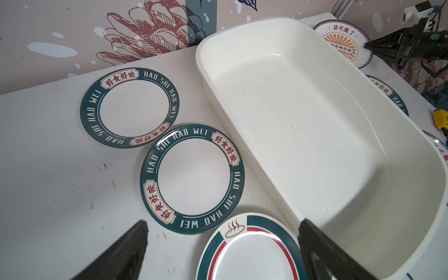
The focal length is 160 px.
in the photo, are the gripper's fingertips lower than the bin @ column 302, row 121 yes
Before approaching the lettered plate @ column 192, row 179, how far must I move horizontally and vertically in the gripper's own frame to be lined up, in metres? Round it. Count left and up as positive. 0.05, -0.10
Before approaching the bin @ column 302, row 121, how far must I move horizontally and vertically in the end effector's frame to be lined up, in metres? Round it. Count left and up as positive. -0.19, -0.05
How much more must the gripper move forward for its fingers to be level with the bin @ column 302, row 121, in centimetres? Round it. 29
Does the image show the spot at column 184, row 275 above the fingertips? no
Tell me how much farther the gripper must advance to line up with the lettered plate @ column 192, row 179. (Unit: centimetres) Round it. 16
